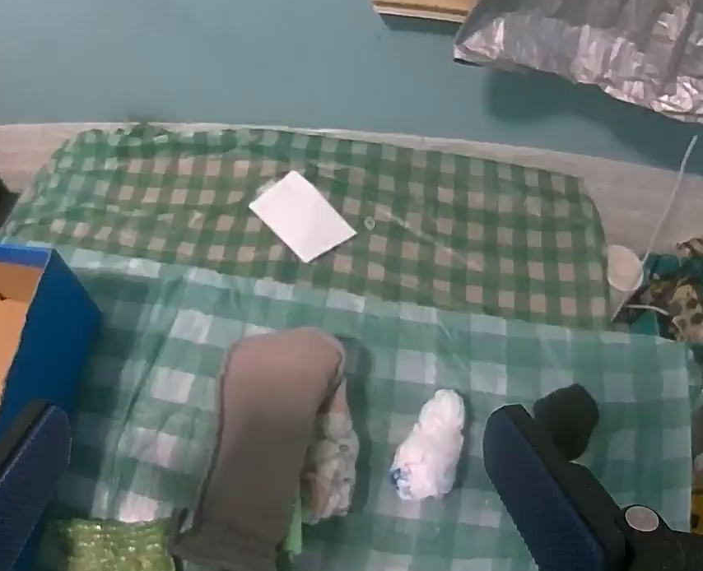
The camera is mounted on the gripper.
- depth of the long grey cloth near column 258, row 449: 348 millimetres
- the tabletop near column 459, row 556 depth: 359 millimetres
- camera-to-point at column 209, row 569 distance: 342 millimetres
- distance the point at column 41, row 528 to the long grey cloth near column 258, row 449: 214 millimetres
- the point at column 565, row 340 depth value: 458 millimetres
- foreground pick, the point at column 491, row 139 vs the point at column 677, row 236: The point at column 491, row 139
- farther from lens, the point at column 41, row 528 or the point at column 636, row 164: The point at column 636, row 164
